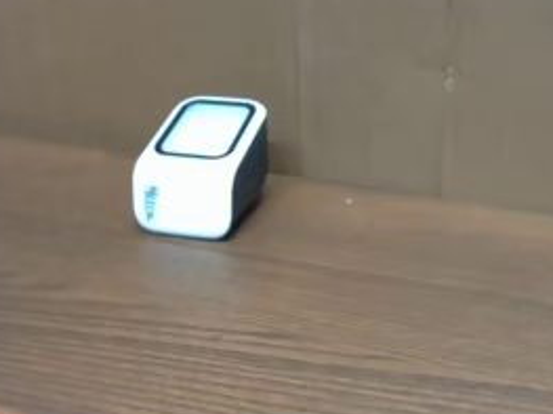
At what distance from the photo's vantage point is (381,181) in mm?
670

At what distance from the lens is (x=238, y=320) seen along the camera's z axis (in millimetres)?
470

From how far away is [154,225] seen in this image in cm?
59.2

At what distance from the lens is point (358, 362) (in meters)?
0.415

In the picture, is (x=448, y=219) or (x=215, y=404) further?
(x=448, y=219)

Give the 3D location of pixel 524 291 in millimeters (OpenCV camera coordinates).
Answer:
(182, 62, 480)

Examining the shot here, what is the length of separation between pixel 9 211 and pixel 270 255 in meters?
0.264

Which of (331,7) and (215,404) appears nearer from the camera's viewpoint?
(215,404)

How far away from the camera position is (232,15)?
2.238 feet

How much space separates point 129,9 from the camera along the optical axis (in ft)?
2.440

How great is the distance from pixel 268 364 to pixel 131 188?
334 mm

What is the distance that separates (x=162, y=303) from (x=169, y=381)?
9.0 centimetres

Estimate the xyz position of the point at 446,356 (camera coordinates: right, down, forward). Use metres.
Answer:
(0.107, 0.093, 0.415)

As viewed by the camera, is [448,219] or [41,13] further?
[41,13]

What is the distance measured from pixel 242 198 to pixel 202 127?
0.074m

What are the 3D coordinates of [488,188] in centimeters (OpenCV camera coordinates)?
(19.9, -1.8, 61.9)

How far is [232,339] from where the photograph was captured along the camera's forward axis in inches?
17.69

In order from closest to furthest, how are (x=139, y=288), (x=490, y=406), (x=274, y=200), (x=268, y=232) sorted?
(x=490, y=406)
(x=139, y=288)
(x=268, y=232)
(x=274, y=200)

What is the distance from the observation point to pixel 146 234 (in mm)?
602

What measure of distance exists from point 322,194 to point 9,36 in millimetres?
447

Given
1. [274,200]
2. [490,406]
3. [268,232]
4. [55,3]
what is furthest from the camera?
[55,3]

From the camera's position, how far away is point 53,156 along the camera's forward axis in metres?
0.802

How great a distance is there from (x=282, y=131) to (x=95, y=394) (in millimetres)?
365
